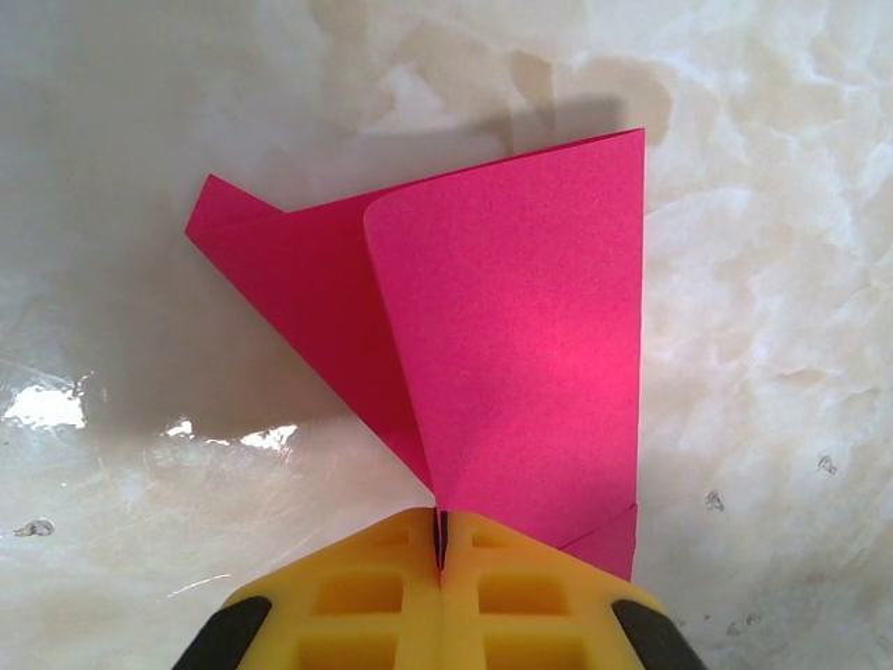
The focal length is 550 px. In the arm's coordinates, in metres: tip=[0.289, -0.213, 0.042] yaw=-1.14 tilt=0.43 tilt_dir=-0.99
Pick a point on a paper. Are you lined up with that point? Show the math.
Paper: pixel (516, 321)
Going straight down, the gripper lands at: (383, 448)
Offset right in the image ≈ 0.022 m
Offset up in the image ≈ 0.032 m
Image right, in the arm's axes = (cos(yaw), sin(yaw)) = (cos(-1.14), sin(-1.14)) = (0.418, -0.909)
Image up, in the arm's axes = (-sin(yaw), cos(yaw)) = (0.909, 0.418)
Move = offset right * image right + offset up * image up = 0.022 * (0.418, -0.909) + 0.032 * (0.909, 0.418) = (0.038, -0.007) m
Target = tip + move = (0.289, -0.213) + (0.038, -0.007) = (0.327, -0.220) m
Distance to move = sqrt(0.038^2 + (-0.007)^2) = 0.039 m
Lined up (within 0.02 m)? 0.039 >= 0.02, so no
